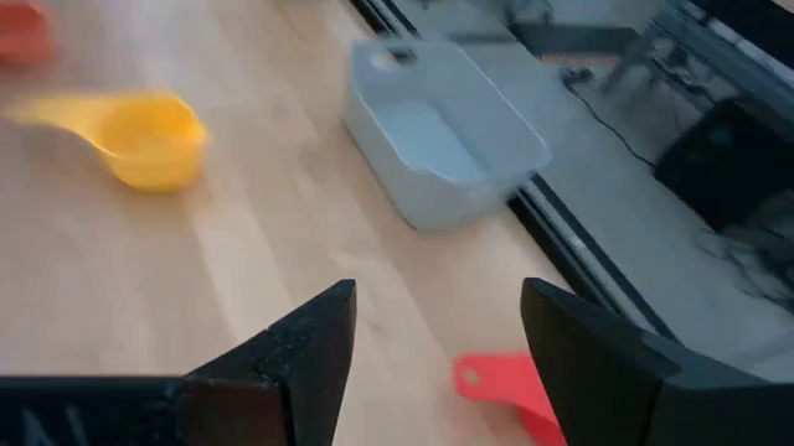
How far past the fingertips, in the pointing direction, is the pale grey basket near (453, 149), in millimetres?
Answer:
371 millimetres
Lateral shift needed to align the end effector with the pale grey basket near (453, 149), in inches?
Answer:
right 2.0 inches
